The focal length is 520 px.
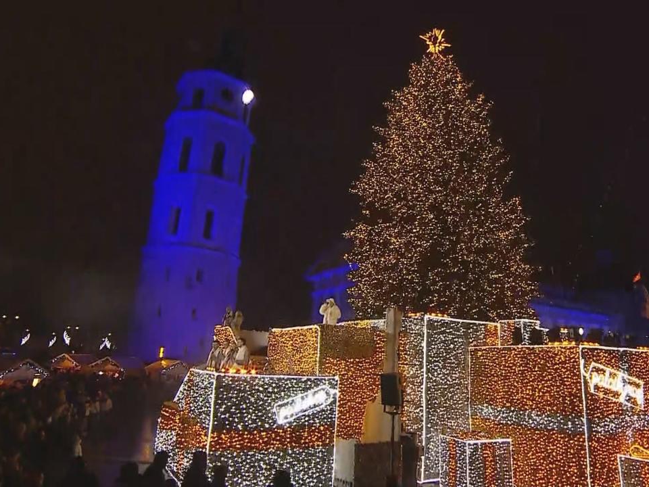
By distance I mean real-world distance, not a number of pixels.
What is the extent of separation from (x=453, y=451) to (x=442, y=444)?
0.39 m

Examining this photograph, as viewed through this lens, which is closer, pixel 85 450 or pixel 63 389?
pixel 85 450

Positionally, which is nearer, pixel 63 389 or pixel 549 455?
pixel 549 455

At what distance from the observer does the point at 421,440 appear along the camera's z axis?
1039 centimetres

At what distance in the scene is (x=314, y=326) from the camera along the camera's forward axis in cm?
1073

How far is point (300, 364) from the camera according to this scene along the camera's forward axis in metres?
11.1

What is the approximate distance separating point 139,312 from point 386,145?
29.0 metres

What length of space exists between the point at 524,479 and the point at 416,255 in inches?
228

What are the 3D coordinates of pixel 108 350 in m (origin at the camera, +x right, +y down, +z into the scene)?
(-18.57, 9.23, 45.59)

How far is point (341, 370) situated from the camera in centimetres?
1060

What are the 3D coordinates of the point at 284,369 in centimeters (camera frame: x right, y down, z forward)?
(-90, 286, 1185)

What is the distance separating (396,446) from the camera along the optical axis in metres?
9.67

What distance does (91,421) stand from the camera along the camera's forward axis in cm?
1680

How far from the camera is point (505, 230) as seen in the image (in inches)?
550

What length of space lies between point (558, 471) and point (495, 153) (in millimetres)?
8374

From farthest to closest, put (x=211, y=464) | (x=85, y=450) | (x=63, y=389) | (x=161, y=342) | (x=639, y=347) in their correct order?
(x=161, y=342) → (x=63, y=389) → (x=85, y=450) → (x=639, y=347) → (x=211, y=464)

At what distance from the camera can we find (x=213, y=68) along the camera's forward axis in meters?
41.1

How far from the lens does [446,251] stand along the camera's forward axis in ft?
44.4

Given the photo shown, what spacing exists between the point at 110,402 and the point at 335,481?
13302 mm

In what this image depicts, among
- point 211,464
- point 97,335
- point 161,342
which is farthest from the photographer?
point 97,335

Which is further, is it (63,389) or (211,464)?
(63,389)

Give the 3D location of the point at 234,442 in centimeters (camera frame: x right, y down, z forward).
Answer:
(-143, 318, 841)

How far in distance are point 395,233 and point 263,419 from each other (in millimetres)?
6648
